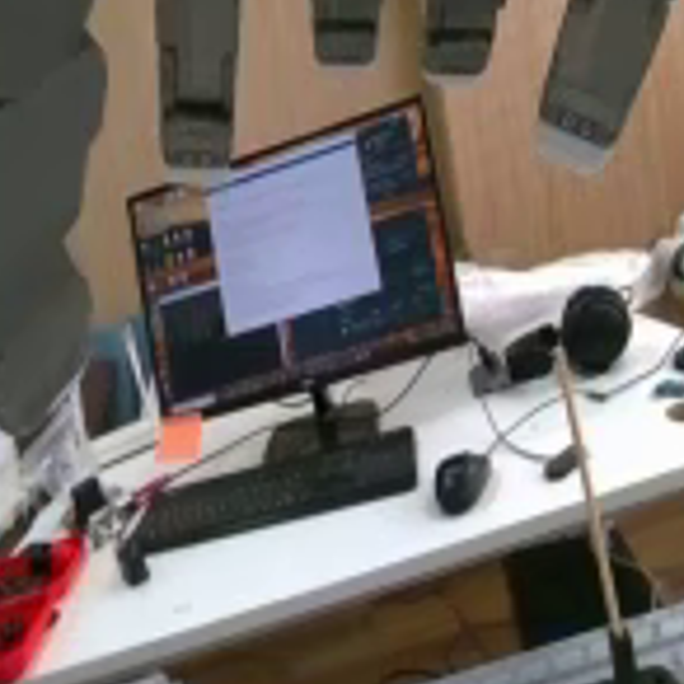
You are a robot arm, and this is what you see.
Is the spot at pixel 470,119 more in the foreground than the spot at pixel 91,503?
No.
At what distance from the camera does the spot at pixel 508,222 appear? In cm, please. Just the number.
259
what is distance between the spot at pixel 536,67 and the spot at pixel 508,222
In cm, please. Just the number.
48
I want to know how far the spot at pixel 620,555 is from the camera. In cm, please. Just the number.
112
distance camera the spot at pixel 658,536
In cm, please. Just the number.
201
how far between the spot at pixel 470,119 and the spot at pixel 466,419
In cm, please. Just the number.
171
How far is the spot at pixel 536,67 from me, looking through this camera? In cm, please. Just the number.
254
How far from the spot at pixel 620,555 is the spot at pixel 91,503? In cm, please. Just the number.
90
